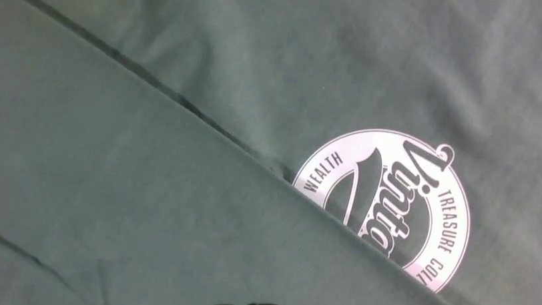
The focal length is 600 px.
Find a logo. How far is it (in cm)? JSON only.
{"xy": [376, 177], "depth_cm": 27.7}
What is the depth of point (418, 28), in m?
0.280
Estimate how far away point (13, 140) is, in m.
0.289
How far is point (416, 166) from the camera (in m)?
0.276
